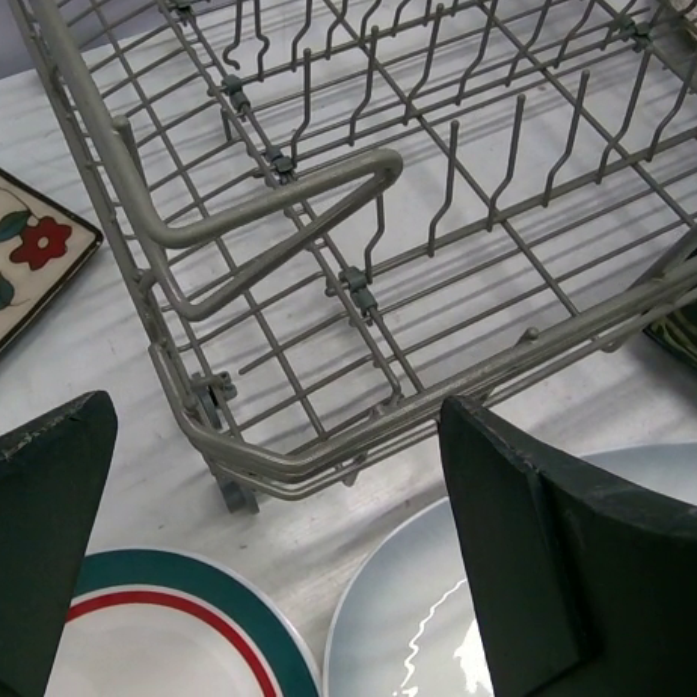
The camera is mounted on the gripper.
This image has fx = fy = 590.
with the white oval plate located at (405, 637) as reference, is the dish rack located at (361, 328) up or down in the image -> Up.
In the image, does the dish rack located at (361, 328) appear up or down from the teal-rimmed plate located at (163, 622)? -> Up.
Which way along the image's horizontal axis does the dish rack located at (361, 328) need to go to meet the teal-rimmed plate located at (163, 622)? Reply with left or right. -> Left.
In this image, should the gripper shift left or right to narrow the gap between itself and the white oval plate located at (405, 637)? -> Right.
